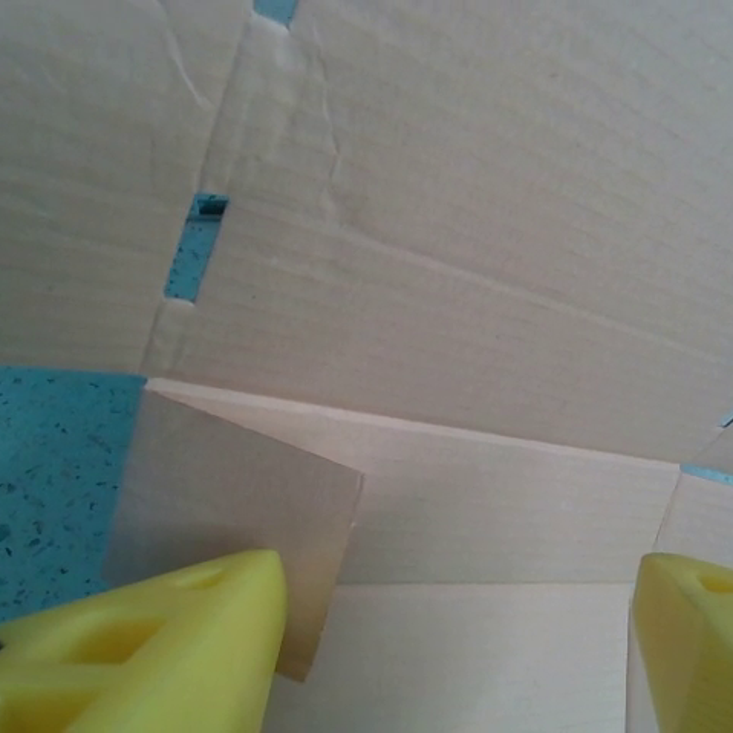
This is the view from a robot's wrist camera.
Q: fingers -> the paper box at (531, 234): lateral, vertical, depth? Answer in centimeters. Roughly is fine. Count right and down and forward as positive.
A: (1, -5, 2)
